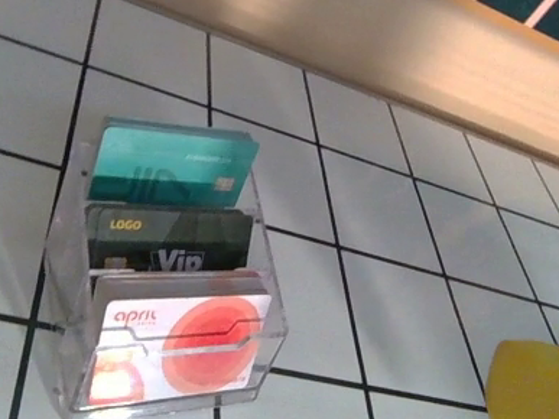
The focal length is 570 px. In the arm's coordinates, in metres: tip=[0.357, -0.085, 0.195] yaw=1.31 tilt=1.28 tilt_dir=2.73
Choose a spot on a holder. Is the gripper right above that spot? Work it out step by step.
Holder: at (81, 350)
Going straight down, the gripper lands: below the image
Offset right in the image: about 0.015 m
Offset up in the image: about 0.071 m
Image right, in the arm's axes = (cos(yaw), sin(yaw)) = (cos(1.31), sin(1.31)) = (0.258, 0.966)
Image up, in the arm's axes = (-sin(yaw), cos(yaw)) = (-0.966, 0.258)
Move = offset right * image right + offset up * image up = 0.015 * (0.258, 0.966) + 0.071 * (-0.966, 0.258) = (-0.065, 0.033) m
Target = tip + move = (0.357, -0.085) + (-0.065, 0.033) = (0.292, -0.052) m
Distance to move = sqrt((-0.065)^2 + 0.033^2) = 0.073 m
Lined up (within 0.02 m)? 0.073 >= 0.02, so no
